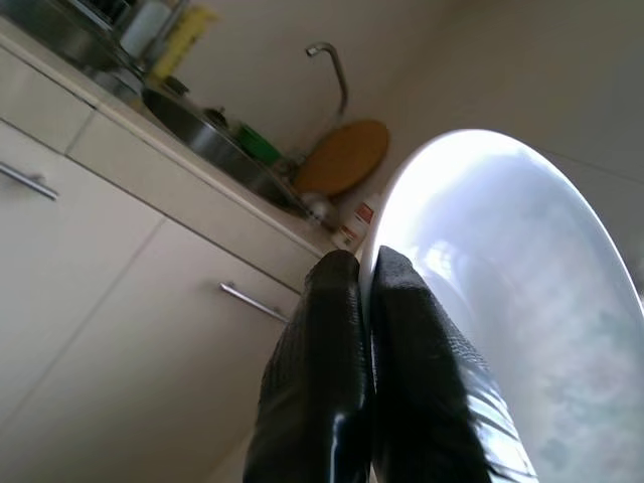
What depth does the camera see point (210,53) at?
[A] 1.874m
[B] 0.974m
B
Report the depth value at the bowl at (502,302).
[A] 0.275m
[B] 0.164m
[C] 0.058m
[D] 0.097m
B
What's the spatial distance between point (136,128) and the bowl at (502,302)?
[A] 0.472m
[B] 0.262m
A
